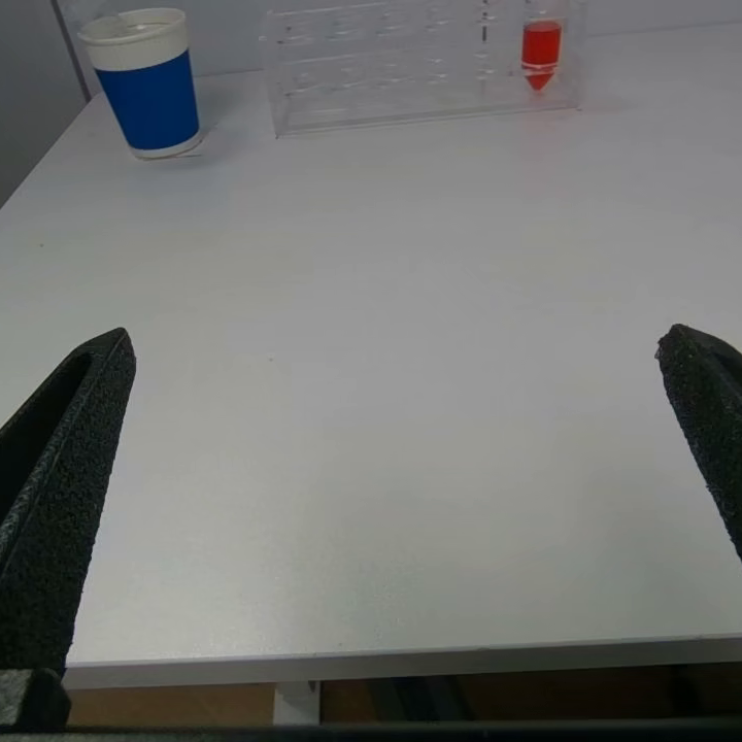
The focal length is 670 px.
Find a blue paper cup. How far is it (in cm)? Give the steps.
Location: (135, 42)
Edges: (104, 90), (192, 78)
Size in the image = √((192 - 104)² + (90 - 78)²) = 89 px
Real size ≈ 6.4 cm
Distance from the camera = focal length · real size / size in the image = 670 · 6.4 / 89 = 48.2 cm
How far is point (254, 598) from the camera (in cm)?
23.1
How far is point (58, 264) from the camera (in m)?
0.412
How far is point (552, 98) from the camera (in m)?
0.505
